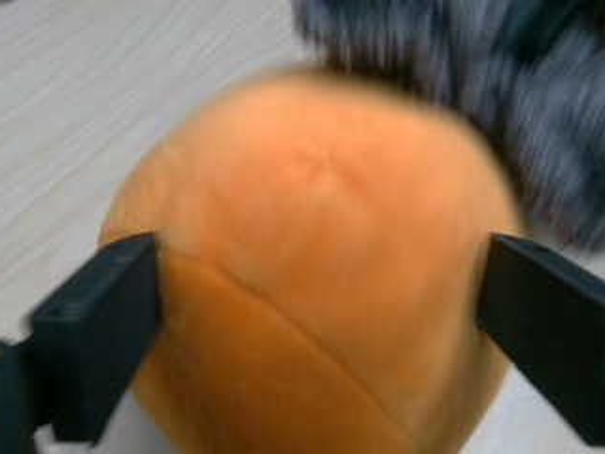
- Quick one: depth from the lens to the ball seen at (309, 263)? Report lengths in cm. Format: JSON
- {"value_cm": 8.5}
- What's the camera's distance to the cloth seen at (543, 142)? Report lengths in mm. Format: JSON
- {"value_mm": 114}
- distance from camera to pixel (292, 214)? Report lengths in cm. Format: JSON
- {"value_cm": 8.6}
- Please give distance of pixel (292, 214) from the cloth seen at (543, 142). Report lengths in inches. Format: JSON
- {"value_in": 3.0}
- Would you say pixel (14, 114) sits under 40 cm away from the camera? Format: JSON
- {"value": true}
